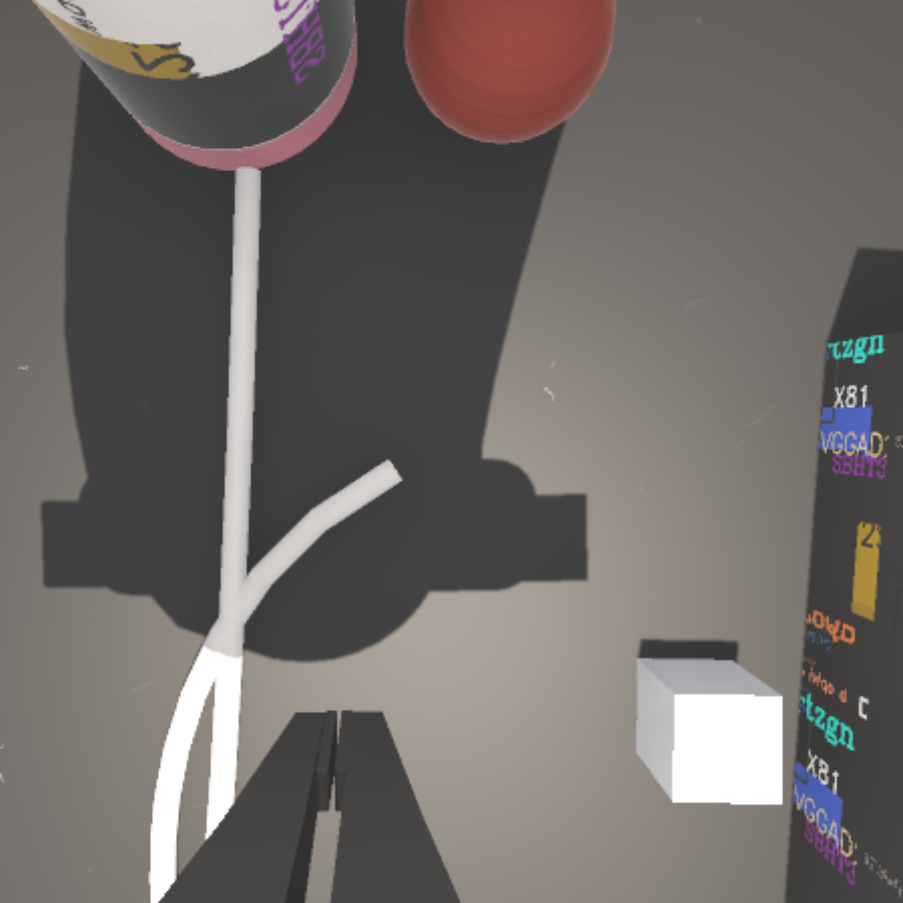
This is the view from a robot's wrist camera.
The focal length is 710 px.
Is the ball leftward or rightward of the gripper?
right

what move, relative to the hand itself, reaches the block at (709,731)
right 87 mm / down 14 mm / forward 27 mm

offset fingertips→the spot at (207,815), gripper frame, all three axes
left 39 mm / down 48 mm / forward 48 mm

Across and up/down, how far is the spot at (540,867) from where the TCP is pointing?
right 53 mm / down 65 mm

Ignoring left-right and up-down, how far ahead of the fingers along the gripper's pointing direction is the ball?
15 mm

